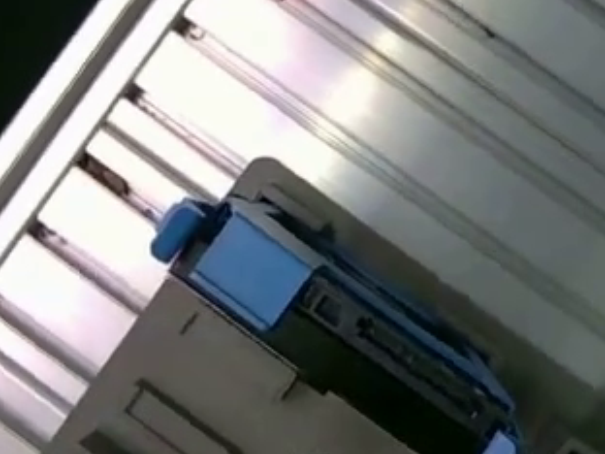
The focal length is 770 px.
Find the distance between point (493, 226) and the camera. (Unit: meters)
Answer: 0.357 m
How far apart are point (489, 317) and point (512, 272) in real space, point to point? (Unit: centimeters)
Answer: 2.4 cm
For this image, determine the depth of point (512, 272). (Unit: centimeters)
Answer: 35.7 cm
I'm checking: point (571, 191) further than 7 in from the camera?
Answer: Yes
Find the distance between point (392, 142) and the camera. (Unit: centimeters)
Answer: 36.2 cm
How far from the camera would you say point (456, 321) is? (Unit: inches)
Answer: 13.9 in
